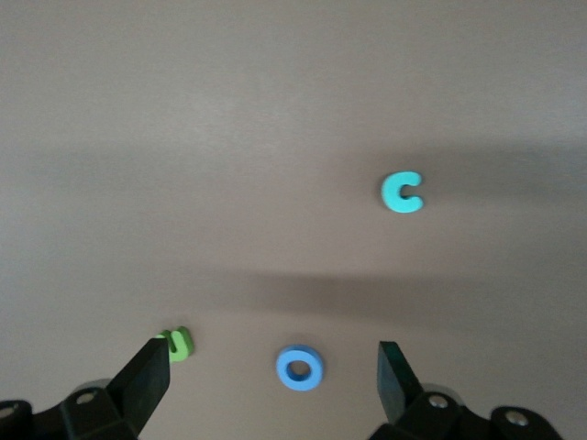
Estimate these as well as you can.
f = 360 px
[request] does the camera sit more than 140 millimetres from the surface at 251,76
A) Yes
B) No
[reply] A
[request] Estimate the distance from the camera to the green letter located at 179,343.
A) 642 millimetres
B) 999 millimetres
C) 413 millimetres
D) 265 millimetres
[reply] D
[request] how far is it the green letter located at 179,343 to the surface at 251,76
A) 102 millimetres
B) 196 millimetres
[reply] B
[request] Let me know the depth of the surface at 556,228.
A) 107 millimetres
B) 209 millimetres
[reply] B
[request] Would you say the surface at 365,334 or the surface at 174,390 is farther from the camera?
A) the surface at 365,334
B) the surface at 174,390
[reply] B
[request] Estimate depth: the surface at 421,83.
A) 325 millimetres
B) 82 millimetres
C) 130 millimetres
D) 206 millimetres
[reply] D
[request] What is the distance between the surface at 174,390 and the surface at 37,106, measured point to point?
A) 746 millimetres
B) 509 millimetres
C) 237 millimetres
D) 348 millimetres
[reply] C
